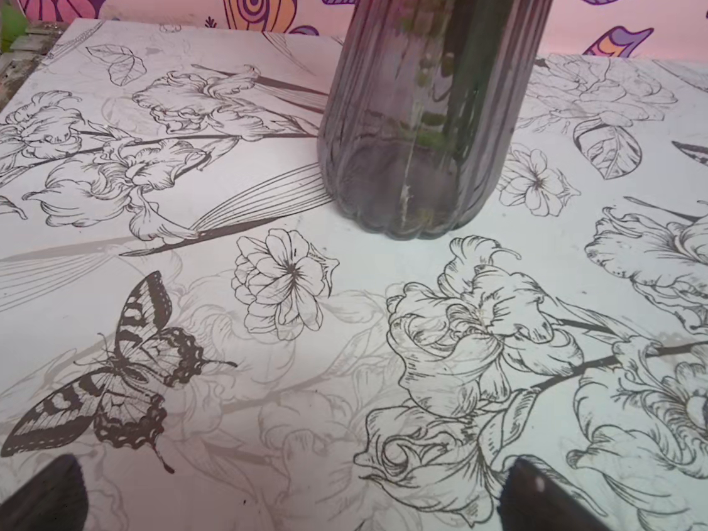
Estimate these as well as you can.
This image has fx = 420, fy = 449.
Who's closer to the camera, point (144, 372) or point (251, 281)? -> Point (144, 372).
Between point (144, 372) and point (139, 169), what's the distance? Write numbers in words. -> Thirteen centimetres.
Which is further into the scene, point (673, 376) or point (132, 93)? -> Point (132, 93).
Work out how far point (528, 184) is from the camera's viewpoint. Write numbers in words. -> Twenty-nine centimetres.
